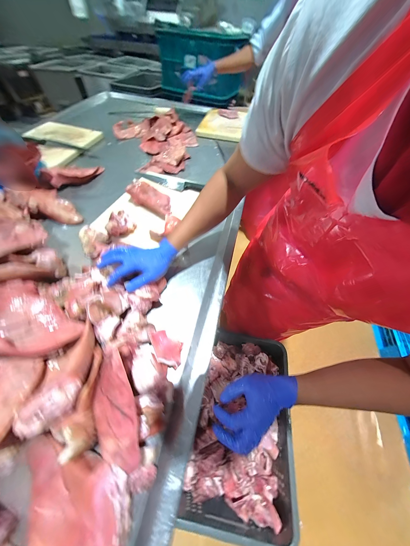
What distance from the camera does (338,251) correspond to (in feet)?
0.69

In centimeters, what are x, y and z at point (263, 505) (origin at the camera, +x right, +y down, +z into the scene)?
(16.3, 65.2, 49.7)

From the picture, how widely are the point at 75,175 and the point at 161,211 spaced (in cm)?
42.3

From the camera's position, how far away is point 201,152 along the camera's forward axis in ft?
2.92

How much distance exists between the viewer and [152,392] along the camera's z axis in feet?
1.03

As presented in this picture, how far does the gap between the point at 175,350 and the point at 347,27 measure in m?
0.44

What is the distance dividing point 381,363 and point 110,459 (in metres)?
0.46

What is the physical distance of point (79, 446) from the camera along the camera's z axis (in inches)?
9.64

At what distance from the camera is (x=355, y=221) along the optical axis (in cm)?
17.1

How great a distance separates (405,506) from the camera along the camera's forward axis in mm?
801

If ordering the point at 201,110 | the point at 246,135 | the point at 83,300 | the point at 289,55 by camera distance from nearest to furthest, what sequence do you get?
the point at 289,55 → the point at 246,135 → the point at 83,300 → the point at 201,110

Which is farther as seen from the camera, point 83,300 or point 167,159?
point 167,159

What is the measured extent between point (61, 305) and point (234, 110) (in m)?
1.38

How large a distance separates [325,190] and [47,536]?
54.9cm

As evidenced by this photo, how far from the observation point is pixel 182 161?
2.650 feet

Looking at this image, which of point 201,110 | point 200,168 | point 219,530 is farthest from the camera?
point 201,110

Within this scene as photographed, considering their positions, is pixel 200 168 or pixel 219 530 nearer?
pixel 219 530

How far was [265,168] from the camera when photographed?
0.29m

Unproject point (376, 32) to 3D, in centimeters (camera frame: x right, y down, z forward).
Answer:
(12.7, -17.8, 13.1)

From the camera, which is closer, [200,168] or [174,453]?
[174,453]

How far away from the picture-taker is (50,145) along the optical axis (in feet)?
2.58

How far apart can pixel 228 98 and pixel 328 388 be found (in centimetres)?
165.1

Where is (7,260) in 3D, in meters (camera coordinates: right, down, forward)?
(-0.406, -0.025, 0.364)
